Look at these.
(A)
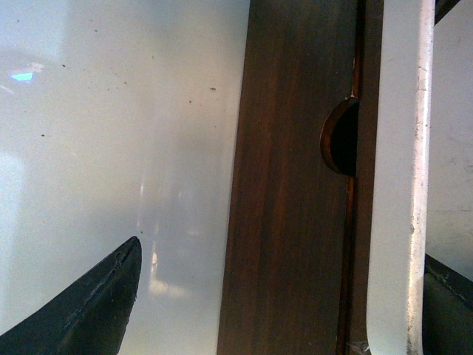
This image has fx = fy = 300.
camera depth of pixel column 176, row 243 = 8.4 inches
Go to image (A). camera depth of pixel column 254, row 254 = 7.8 inches
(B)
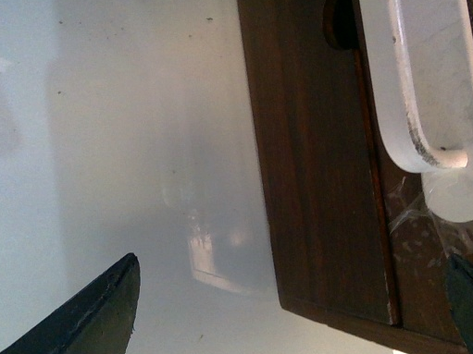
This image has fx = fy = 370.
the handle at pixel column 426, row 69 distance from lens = 5.5 inches
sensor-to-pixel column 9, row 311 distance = 8.0 inches
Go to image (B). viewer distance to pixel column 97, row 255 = 8.9 inches
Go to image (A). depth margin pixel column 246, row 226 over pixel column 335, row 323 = 3.2 inches
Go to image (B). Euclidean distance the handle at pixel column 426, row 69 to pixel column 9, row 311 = 9.3 inches
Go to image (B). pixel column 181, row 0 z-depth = 10.6 inches
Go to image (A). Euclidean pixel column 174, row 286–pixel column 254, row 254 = 2.6 inches
